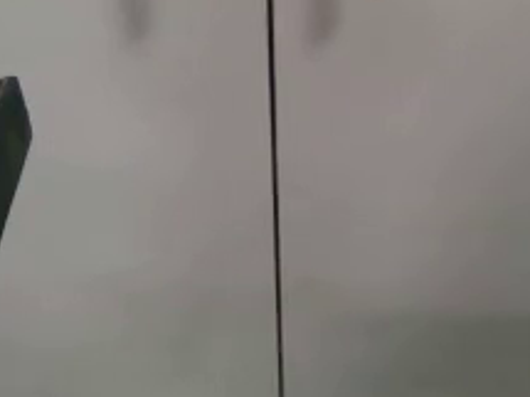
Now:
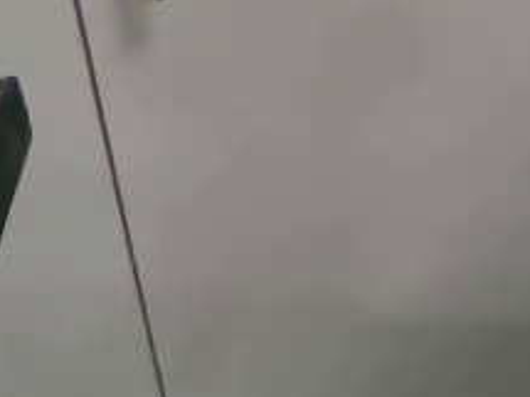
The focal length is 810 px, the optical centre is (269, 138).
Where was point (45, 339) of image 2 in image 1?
[165, 336]
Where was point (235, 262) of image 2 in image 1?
[373, 256]
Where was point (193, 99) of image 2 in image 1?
[366, 92]
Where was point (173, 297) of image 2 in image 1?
[304, 291]
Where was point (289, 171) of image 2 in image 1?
[447, 163]
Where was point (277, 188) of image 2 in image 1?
[431, 181]
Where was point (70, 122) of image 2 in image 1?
[237, 116]
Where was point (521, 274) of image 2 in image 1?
out of view
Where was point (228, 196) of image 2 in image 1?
[380, 189]
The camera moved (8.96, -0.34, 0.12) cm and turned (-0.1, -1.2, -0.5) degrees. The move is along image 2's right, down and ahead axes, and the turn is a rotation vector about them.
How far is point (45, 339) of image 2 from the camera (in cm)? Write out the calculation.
Match in image 1: (165, 336)
Lens distortion: small
Without the rotation = (165, 336) rotated by (0.1, 1.2, 0.5) degrees = (181, 333)
Disparity in x = 181 - 45 = 136 px
Pixels from centre = 181 - 269 = -88 px
Depth = (focal length × move right - pixels from centre × move ahead) / disparity = (810 × 8.96 - (-88) × 0.12) / 136 = (7257.6 - (-10.56)) / 136 = 7268.16 / 136 = 53.4 cm
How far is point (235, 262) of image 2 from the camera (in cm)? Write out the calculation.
Match in image 1: (373, 256)
Lens distortion: small
Without the rotation = (373, 256) rotated by (0.1, 1.2, 0.5) degrees = (389, 256)
Disparity in x = 389 - 235 = 154 px
Pixels from centre = 389 - 269 = 120 px
Depth = (focal length × move right - pixels from centre × move ahead) / disparity = (810 × 8.96 - 120 × 0.12) / 154 = (7257.6 - 14.4) / 154 = 7243.2 / 154 = 47.0 cm
